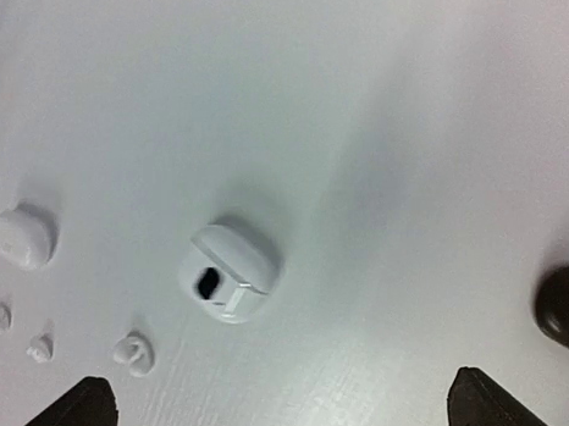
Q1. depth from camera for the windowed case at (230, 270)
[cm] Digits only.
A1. 22

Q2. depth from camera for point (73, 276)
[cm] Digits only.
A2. 28

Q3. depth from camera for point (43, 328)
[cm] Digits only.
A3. 29

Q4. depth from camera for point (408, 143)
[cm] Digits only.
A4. 22

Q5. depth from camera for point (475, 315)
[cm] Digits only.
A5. 20

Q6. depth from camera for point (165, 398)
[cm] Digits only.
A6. 25

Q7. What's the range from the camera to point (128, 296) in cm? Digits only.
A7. 26

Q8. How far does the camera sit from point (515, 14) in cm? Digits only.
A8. 21

